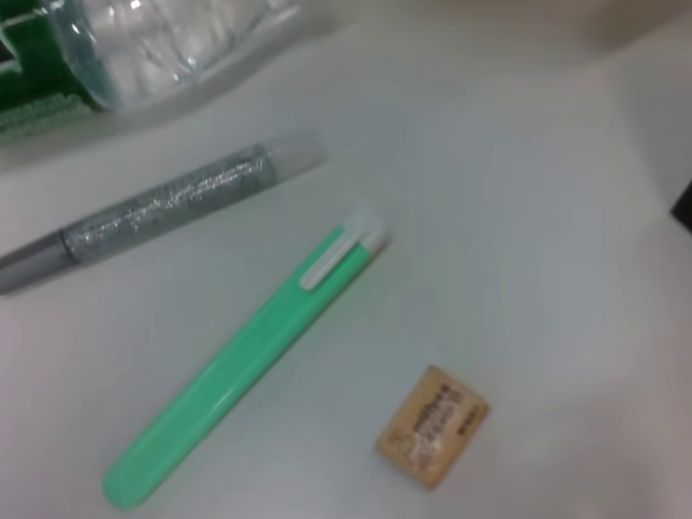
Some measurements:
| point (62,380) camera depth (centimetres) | 25.2 |
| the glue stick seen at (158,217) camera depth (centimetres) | 26.2 |
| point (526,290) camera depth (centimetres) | 24.1 |
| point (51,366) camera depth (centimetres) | 25.5 |
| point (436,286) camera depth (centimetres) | 24.6 |
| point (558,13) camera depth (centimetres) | 27.7 |
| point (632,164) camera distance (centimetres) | 25.2 |
